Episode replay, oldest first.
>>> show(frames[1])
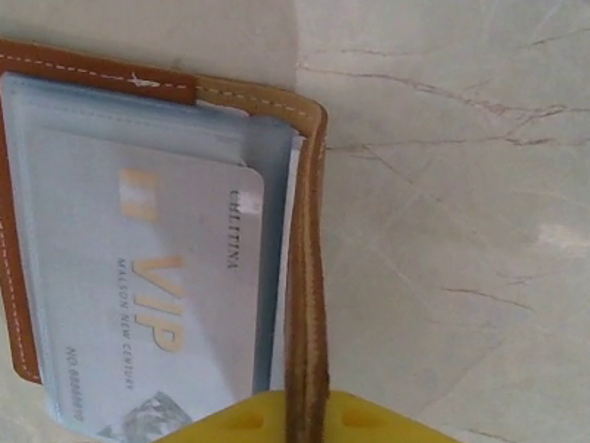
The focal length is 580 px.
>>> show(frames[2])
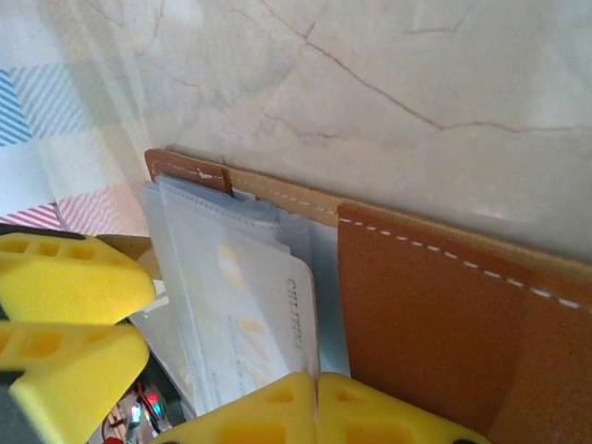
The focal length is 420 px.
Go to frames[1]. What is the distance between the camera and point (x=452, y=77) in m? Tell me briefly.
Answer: 0.105 m, roughly.
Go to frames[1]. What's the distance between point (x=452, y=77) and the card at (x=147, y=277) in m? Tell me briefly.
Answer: Estimated: 0.077 m.
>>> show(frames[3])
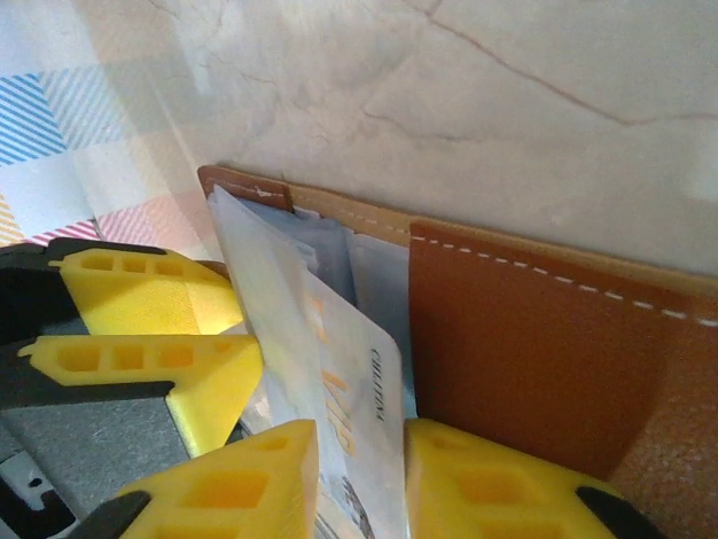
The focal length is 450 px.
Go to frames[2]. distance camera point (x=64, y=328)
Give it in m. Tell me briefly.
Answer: Roughly 0.131 m.
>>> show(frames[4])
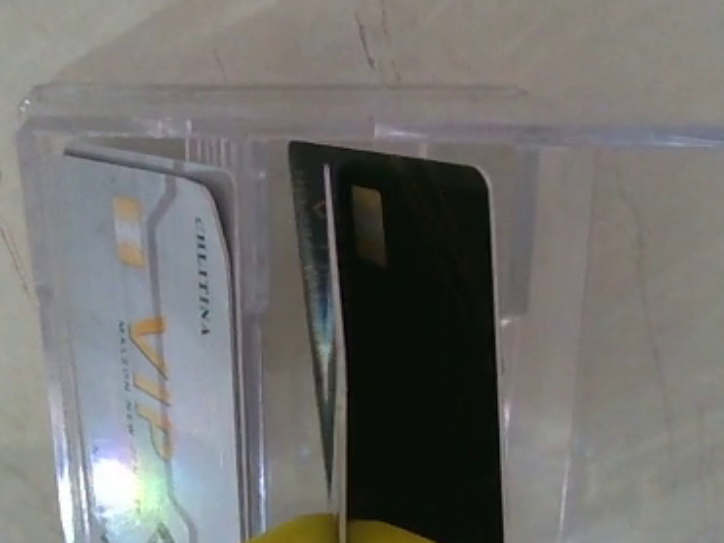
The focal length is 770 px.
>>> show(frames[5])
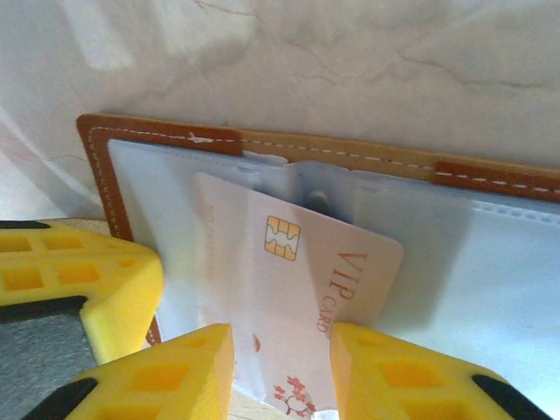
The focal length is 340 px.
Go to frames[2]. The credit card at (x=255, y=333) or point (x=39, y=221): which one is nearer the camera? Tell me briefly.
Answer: Going with the credit card at (x=255, y=333).
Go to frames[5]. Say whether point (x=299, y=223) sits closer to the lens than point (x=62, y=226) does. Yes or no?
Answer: Yes.
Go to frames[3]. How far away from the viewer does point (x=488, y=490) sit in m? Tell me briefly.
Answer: Approximately 0.071 m.
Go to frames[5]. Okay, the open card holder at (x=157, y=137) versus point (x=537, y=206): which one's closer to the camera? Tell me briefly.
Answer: It's point (x=537, y=206).
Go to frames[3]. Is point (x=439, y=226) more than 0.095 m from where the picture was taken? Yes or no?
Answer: No.
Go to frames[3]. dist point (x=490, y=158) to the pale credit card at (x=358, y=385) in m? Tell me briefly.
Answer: Best guess: 0.050 m.
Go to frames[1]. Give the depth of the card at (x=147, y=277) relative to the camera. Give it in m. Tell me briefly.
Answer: Around 0.129 m.
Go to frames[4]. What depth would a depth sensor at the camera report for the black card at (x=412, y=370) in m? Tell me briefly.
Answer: It's about 0.096 m away.
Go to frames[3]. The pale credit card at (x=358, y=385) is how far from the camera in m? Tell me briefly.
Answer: Somewhere near 0.089 m.
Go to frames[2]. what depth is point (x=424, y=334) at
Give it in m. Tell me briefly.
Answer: It's about 0.067 m away.
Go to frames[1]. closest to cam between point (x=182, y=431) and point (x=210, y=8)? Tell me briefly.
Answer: That's point (x=182, y=431).
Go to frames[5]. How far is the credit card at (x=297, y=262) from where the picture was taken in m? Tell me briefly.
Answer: Its depth is about 0.088 m.
